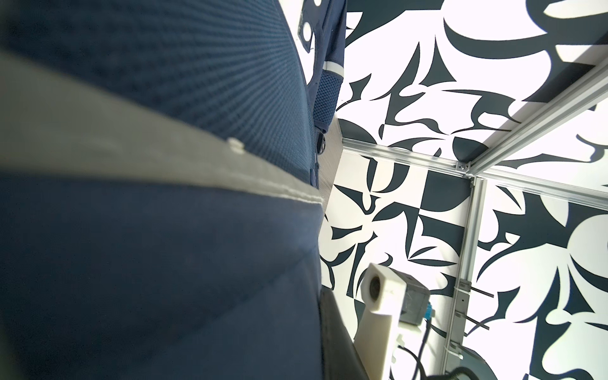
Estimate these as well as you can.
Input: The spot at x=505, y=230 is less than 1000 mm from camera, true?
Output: Yes
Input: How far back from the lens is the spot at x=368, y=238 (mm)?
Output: Depth: 727 mm.
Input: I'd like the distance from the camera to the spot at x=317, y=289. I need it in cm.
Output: Roughly 9.2 cm from the viewpoint.
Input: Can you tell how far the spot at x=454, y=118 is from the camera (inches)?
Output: 20.0 in or so.
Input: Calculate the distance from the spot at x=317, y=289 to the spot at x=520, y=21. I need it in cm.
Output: Close to 41.9 cm.
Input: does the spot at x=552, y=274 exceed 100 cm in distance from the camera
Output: No
